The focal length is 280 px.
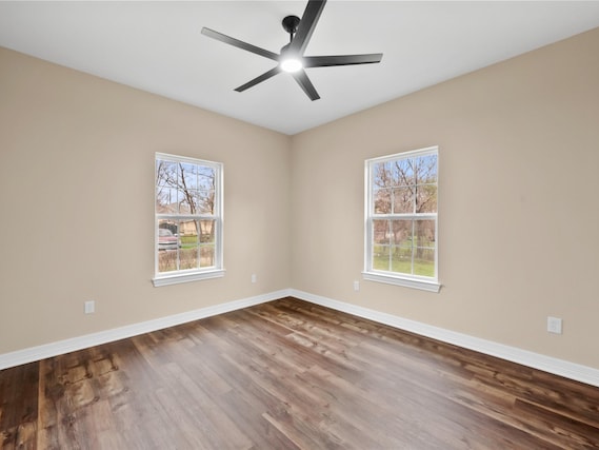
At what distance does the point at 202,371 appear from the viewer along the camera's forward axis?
2293mm

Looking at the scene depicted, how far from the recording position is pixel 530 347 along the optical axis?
2.54 meters

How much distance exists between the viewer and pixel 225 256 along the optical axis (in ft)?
12.7

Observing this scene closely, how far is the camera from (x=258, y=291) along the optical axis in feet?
13.9

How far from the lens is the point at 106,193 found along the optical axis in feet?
9.19

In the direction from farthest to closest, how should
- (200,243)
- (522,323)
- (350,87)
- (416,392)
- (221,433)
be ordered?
(200,243) > (350,87) > (522,323) > (416,392) > (221,433)

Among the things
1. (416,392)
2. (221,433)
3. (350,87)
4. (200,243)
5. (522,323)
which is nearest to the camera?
(221,433)

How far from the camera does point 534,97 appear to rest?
2.53 meters

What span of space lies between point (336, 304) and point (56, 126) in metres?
3.78

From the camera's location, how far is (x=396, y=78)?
9.62 ft

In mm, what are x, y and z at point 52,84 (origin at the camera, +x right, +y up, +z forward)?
(-2311, 1304, 2481)

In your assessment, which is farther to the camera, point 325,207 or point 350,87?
point 325,207

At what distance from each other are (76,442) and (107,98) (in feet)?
9.67

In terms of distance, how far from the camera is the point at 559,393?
2.13 meters

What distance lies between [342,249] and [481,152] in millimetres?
1955

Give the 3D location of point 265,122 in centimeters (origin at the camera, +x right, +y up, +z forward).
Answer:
(-52, 152, 414)

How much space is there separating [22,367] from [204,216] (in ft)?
7.29

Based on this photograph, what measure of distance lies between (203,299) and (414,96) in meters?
3.55

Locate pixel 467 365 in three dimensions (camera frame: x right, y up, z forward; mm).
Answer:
(1453, -1218, 2512)

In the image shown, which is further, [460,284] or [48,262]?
[460,284]

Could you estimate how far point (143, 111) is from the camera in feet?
10.0

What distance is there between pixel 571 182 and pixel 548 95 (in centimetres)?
76
